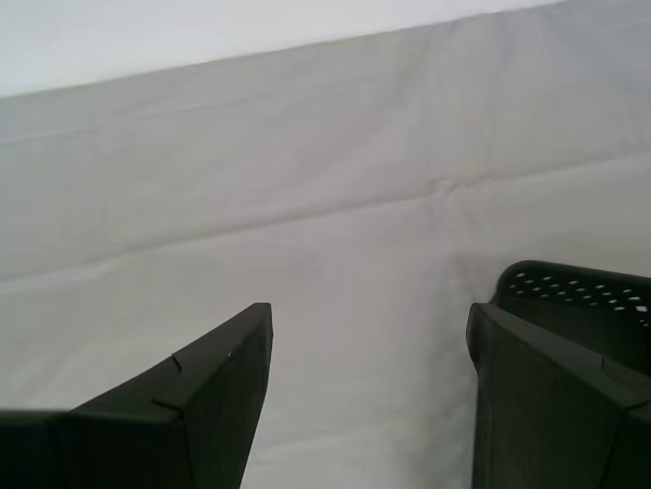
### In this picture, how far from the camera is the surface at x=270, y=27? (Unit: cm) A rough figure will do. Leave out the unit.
42

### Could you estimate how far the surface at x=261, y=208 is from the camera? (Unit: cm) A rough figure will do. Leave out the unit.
37

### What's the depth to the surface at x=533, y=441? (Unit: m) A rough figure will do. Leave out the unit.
0.08

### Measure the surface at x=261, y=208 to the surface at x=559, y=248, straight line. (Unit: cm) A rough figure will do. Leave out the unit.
25

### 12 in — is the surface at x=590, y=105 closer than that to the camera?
no

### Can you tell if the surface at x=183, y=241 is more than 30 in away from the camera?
no

